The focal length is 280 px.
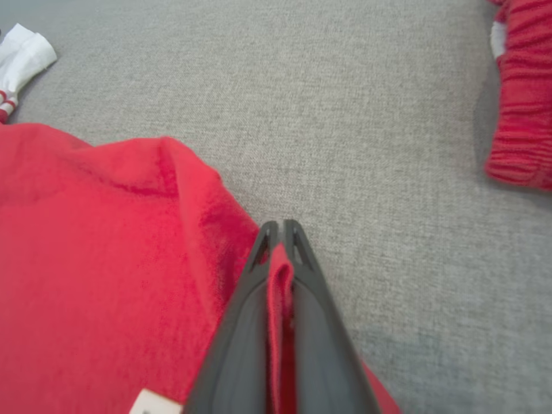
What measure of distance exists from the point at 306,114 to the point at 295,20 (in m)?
0.08

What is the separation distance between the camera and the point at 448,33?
0.14m

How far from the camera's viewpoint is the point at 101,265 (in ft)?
0.36

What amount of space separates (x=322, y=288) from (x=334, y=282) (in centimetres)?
2.5

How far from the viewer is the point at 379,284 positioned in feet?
0.31

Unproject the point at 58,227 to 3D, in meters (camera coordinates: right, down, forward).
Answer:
(-0.094, 0.009, 0.119)

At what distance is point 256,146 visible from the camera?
0.13m

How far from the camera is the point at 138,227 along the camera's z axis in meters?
0.11

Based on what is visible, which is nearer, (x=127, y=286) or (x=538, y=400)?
(x=538, y=400)

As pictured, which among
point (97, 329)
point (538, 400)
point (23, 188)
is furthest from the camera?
point (23, 188)

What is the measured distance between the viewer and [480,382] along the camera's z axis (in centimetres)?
7.9

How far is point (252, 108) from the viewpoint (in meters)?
0.14

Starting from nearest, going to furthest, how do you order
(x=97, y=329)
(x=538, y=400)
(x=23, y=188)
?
(x=538, y=400) → (x=97, y=329) → (x=23, y=188)

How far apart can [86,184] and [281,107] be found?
96 mm

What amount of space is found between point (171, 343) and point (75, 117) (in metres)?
0.14

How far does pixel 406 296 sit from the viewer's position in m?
0.09

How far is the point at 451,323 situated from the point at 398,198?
4.4 cm

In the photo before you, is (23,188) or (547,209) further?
(23,188)

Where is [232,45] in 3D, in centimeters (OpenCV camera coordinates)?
(-2.5, -9.4, 16.2)

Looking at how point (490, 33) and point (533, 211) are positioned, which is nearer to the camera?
point (533, 211)

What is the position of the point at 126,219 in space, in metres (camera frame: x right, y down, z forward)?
(-0.062, 0.005, 0.116)

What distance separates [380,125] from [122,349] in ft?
0.43

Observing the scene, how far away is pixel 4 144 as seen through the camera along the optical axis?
133 millimetres
